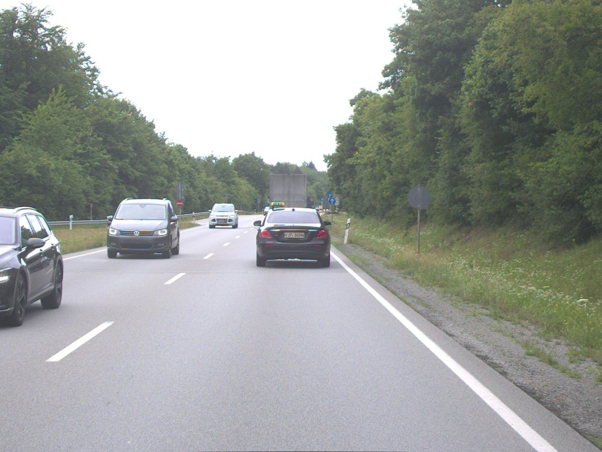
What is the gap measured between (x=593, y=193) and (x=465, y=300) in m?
9.37

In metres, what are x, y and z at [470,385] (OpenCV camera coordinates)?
(1.44, 1.35, 10.96)

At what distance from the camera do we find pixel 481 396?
33.8 ft

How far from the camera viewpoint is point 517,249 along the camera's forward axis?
34.8 meters

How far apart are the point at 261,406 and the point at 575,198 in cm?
2163

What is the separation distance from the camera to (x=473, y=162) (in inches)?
1892

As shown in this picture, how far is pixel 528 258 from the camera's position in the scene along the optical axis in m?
31.9

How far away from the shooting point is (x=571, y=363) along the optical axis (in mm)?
13054

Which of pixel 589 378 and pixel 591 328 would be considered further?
pixel 591 328

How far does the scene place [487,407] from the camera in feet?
32.3

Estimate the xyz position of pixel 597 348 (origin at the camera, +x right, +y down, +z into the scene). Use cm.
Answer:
(320, 131, 1396)

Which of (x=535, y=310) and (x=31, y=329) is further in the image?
(x=535, y=310)

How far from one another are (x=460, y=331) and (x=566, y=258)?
520 inches

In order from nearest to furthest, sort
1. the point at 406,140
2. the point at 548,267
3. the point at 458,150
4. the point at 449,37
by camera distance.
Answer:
the point at 548,267 < the point at 449,37 < the point at 458,150 < the point at 406,140

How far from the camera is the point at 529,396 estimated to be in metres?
10.3

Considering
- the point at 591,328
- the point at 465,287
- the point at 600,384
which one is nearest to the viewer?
the point at 600,384

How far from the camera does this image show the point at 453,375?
37.9 feet

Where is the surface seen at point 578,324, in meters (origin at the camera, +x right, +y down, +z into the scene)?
(3.54, 1.25, 16.48)

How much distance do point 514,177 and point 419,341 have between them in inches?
946

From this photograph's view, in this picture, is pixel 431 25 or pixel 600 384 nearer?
pixel 600 384

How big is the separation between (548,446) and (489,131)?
99.9 feet

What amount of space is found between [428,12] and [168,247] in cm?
1486

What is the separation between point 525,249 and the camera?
3465 centimetres
